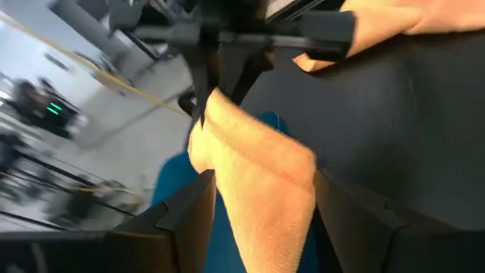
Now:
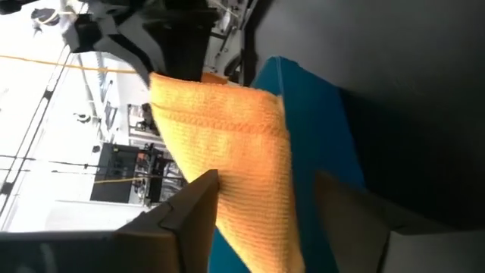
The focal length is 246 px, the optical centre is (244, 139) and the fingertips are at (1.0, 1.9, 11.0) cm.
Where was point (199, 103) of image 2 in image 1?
[254, 140]
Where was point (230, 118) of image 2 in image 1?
[277, 164]
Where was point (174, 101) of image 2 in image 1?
[231, 128]
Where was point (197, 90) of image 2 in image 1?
[256, 128]
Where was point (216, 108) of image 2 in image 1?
[267, 151]
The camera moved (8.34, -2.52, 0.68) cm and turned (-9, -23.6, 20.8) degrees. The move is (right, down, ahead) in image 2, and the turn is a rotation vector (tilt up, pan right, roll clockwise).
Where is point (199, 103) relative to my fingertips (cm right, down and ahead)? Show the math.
In image 1: (254, 140)
Lens distortion: small
With the camera's turn undone = (254, 140) rotated by (9, 23.6, -20.8) degrees = (354, 75)
Disparity in x = 354 − 199 = 155 px
Pixels from centre = 354 − 244 = 110 px
Depth = (focal length × move right − pixels from centre × move ahead) ÷ disparity = (246 × 8.34 − 110 × 0.68) ÷ 155 = (2051.64 − 74.8) ÷ 155 = 1976.84 ÷ 155 = 12.8 cm
Right of the camera = (x − centre x) × depth ÷ focal length = (199 − 244) × 12.8 ÷ 246 = -2.3 cm
Down from the camera = (y − centre y) × depth ÷ focal length = (103 − 139) × 12.8 ÷ 246 = -1.9 cm
Offset = (right, down, depth) − fingertips = (-2.3, -1.9, 12.8) − (1.0, 1.9, 11.0) = (-3.3, -3.8, 1.8) cm
Between the fingers? no
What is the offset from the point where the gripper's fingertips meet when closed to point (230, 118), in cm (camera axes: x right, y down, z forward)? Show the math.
In image 1: (277, 164)
Lens distortion: small
With the camera's turn undone = (277, 164) rotated by (9, 23.6, -20.8) degrees = (392, 90)
Disparity in x = 392 − 230 = 162 px
Pixels from centre = 392 − 244 = 148 px
Depth = (focal length × move right − pixels from centre × move ahead) ÷ disparity = (246 × 8.34 − 148 × 0.68) ÷ 162 = (2051.64 − 100.64) ÷ 162 = 1951 ÷ 162 = 12.0 cm
Right of the camera = (x − centre x) × depth ÷ focal length = (230 − 244) × 12.0 ÷ 246 = -0.7 cm
Down from the camera = (y − centre y) × depth ÷ focal length = (118 − 139) × 12.0 ÷ 246 = -1.0 cm
Offset = (right, down, depth) − fingertips = (-0.7, -1.0, 12.0) − (1.0, 1.9, 11.0) = (-1.7, -2.9, 1.0) cm
Between the fingers? no
